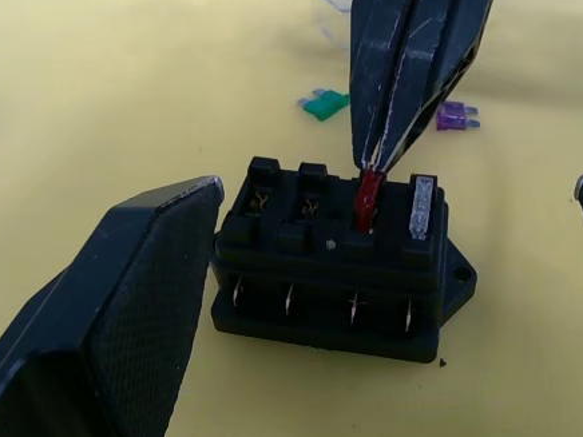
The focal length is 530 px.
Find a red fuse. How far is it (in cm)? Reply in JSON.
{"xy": [368, 191], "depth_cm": 13.5}
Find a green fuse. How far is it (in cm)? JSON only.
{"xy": [326, 102], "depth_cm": 23.2}
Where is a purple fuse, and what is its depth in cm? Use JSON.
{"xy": [451, 118], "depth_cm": 21.7}
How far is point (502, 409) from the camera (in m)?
0.14
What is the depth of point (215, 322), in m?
0.15
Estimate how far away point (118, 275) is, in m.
0.06
